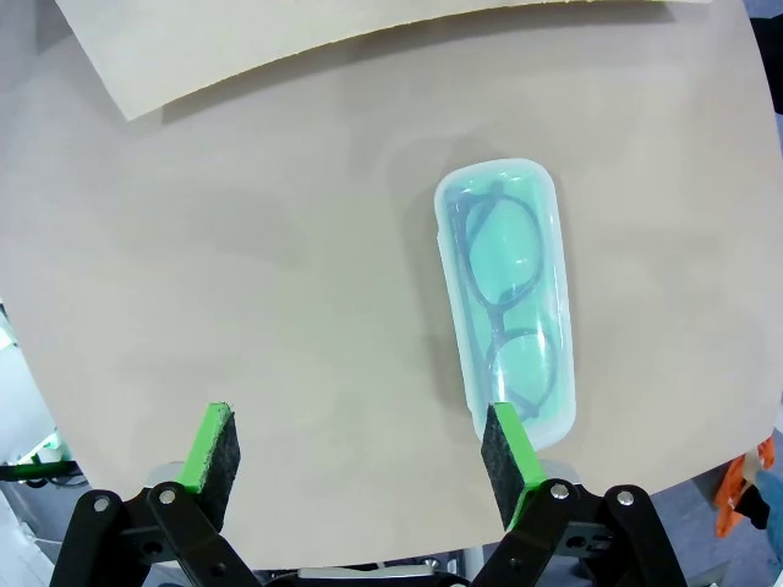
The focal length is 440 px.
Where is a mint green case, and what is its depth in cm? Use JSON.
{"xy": [504, 300], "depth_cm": 22.7}
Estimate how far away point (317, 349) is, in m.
0.262
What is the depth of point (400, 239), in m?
0.239
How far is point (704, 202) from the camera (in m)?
0.219
